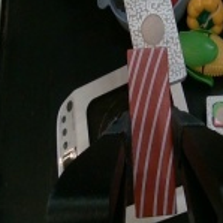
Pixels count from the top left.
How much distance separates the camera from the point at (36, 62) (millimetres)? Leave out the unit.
426
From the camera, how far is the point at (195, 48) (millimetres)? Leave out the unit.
278
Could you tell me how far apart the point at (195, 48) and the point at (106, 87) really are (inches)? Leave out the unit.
5.1
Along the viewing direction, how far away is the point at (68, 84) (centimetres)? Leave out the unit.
38.4
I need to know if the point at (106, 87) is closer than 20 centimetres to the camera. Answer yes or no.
no
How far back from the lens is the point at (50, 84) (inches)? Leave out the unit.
15.7
